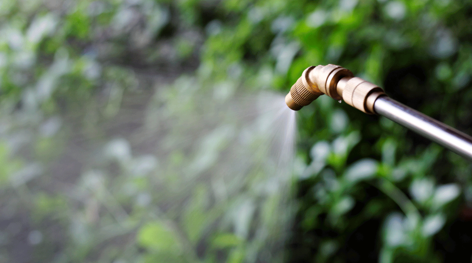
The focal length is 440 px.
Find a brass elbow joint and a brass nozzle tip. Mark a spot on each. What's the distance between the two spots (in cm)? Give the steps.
Brass elbow joint: pixel (333, 88), depth ≈ 28.8 cm
Brass nozzle tip: pixel (302, 91), depth ≈ 31.2 cm
Offset in the image plane ≈ 1.6 cm
Depth offset = 31.2 - 28.8 = 2.4 cm
Total distance = sqrt(offset in the image plane^2 + depth offset^2) = sqrt(1.6^2 + 2.4^2) = 2.9 cm
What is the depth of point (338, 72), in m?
0.284
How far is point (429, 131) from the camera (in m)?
0.227
